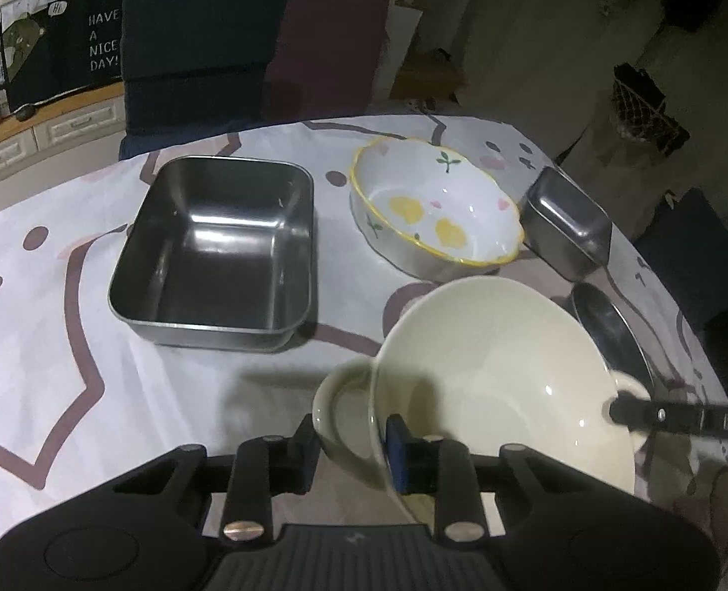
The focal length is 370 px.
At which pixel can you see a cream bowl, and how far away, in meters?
[500,366], 0.206 meters

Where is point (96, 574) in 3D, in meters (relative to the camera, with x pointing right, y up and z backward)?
(-0.043, -0.043, -0.035)

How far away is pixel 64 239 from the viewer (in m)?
0.21

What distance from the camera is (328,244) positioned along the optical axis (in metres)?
0.28

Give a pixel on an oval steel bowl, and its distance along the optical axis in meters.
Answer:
[611,331], 0.268 meters

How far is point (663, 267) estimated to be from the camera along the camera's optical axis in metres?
0.97

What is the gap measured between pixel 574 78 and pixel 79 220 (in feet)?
8.78

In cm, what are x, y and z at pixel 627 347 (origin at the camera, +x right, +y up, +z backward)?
(22.4, -3.7, -25.8)

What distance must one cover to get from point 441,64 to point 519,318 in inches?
121.57

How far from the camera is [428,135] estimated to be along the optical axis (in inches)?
17.38

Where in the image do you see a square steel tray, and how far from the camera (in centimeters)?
(215, 251), 24.8 centimeters

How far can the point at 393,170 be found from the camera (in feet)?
1.10

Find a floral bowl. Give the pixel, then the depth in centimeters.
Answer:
[435, 206], 34.8 centimeters

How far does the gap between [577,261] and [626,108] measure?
1.68 m

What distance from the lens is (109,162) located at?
1.30 metres

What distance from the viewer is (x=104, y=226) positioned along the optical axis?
23.2 cm

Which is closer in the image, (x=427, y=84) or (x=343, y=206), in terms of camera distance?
(x=343, y=206)

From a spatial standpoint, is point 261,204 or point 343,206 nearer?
point 261,204

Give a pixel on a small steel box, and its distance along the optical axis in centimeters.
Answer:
(568,221), 39.1 centimeters

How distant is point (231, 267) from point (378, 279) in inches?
4.16

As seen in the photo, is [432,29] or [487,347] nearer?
[487,347]

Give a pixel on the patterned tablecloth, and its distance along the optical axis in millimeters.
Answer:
[55, 321], 181 millimeters

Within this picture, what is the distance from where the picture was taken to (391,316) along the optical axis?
0.26 m
